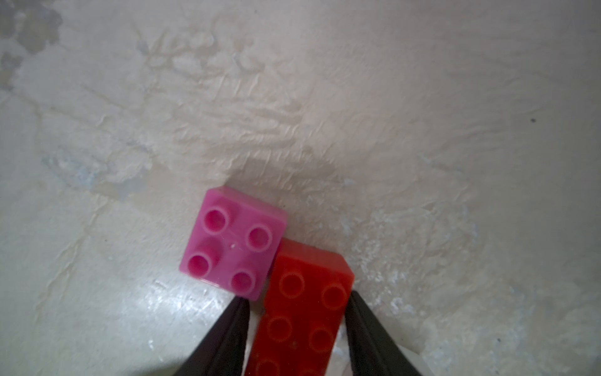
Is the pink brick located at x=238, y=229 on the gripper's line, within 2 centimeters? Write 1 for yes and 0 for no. 0
